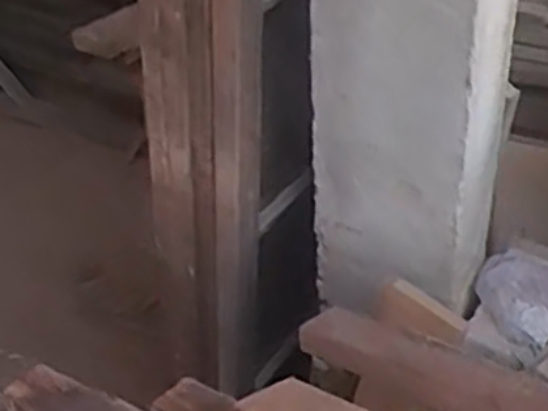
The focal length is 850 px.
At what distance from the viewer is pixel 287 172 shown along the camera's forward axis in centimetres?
127.0

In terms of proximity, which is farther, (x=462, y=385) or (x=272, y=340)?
(x=272, y=340)

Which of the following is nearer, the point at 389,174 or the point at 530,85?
the point at 389,174

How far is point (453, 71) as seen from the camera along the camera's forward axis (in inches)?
37.03

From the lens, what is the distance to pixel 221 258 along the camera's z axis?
1.213 m

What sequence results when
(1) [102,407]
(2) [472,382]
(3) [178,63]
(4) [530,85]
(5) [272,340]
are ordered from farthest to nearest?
(4) [530,85] → (5) [272,340] → (3) [178,63] → (1) [102,407] → (2) [472,382]

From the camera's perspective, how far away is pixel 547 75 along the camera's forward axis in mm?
2138

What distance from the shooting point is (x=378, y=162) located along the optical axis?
1.072 meters

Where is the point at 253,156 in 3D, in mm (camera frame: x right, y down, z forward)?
(-25, -63, 1127)

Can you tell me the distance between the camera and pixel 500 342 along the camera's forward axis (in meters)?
1.118

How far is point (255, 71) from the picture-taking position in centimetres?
109.0

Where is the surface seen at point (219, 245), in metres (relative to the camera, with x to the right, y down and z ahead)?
(-0.073, 0.055, 1.195)

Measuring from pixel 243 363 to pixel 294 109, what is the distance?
50.4cm

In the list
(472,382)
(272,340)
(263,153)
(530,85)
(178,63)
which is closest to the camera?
(472,382)

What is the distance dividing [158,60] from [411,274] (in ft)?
1.346

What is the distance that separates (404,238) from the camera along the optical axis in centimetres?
109.0

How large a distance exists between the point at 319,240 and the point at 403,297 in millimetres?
215

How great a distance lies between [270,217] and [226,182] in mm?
160

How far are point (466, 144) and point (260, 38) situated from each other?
0.279 metres

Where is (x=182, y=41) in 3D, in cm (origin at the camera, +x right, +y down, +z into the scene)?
(-10.2, -18.8, 102.0)

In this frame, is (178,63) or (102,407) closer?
(102,407)

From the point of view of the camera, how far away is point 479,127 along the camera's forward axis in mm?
1017

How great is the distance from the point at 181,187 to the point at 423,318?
0.375 m
